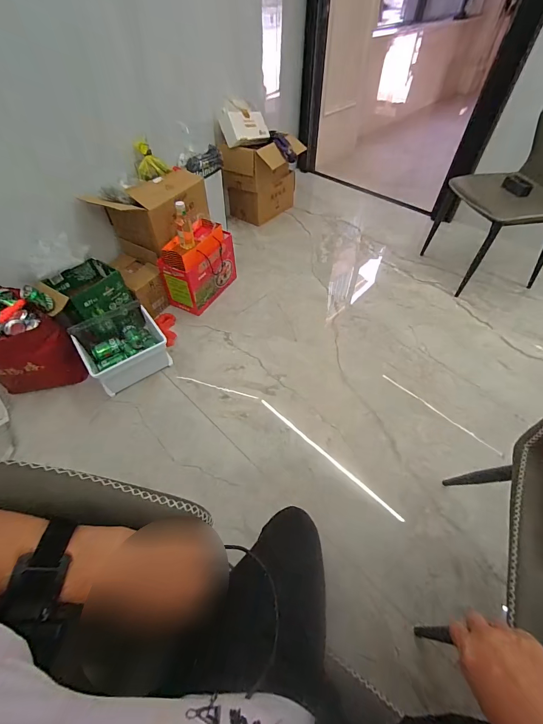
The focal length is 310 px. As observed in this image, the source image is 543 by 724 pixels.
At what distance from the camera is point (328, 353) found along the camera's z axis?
1.475 meters

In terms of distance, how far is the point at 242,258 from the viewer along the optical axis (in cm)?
197.9

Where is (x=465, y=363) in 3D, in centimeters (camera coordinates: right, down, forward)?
(91.6, 0.9, 145.6)

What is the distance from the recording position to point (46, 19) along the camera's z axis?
3.746ft

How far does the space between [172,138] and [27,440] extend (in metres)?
1.677

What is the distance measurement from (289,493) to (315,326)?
83.8cm

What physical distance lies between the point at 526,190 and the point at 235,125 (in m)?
1.559

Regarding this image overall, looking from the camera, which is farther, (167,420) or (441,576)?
(167,420)

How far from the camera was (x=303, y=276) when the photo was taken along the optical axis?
1.806 m

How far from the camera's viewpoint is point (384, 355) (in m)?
1.408

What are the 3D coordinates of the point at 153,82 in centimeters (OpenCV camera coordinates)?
(-59.0, -139.9, 154.4)

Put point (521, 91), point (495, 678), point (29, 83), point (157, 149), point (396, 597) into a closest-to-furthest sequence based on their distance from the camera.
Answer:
point (495, 678) → point (396, 597) → point (29, 83) → point (157, 149) → point (521, 91)

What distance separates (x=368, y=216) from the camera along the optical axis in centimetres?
237.7

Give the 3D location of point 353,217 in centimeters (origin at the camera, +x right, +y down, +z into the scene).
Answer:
(64.3, -113.1, 241.4)

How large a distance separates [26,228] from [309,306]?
4.127 ft

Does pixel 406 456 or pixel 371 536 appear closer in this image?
pixel 371 536

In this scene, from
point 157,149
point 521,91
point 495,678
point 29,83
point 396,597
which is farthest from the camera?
point 521,91

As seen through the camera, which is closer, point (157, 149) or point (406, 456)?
point (406, 456)

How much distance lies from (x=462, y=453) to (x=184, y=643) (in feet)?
3.739

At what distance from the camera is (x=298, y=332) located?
1.573 meters

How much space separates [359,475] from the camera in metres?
1.104

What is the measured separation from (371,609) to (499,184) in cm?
193.2

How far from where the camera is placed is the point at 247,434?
4.040ft
